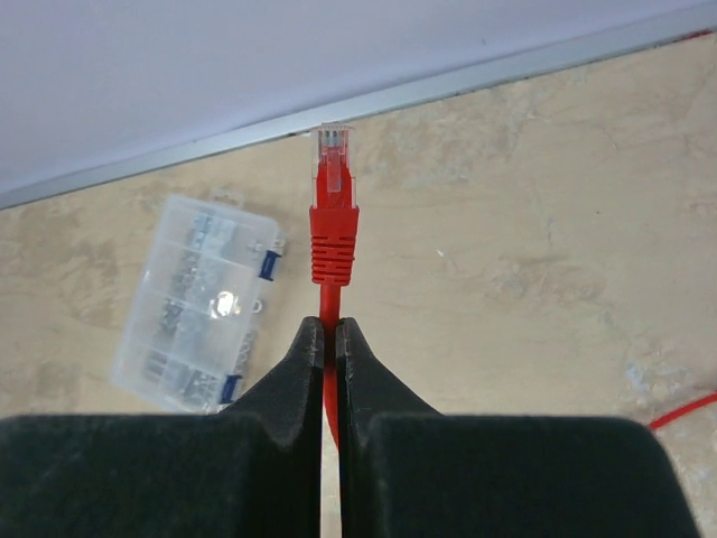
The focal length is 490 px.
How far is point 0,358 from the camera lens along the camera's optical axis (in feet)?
1.94

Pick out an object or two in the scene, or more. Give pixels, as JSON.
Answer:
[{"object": "red cable", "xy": [334, 240]}]

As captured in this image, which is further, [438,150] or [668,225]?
[438,150]

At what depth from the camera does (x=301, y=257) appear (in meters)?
0.47

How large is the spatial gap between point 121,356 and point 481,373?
342 millimetres

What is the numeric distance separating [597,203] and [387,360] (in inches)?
8.34

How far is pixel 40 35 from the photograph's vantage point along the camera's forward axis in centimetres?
37.7

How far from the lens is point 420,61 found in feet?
1.43

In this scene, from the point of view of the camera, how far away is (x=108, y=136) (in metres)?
0.53

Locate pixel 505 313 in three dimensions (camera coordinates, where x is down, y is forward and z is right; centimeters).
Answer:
(3.6, 39.8, 11.8)

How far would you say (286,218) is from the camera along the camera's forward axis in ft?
1.58

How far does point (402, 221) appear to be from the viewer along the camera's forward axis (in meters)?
0.44

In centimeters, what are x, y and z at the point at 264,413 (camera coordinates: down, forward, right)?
(2.3, 7.7, -1.5)

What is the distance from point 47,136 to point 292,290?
0.34 m

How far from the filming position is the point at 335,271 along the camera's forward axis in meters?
0.14

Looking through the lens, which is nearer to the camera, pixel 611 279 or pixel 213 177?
pixel 611 279

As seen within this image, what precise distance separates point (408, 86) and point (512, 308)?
228mm

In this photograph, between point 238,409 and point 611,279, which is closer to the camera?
point 238,409
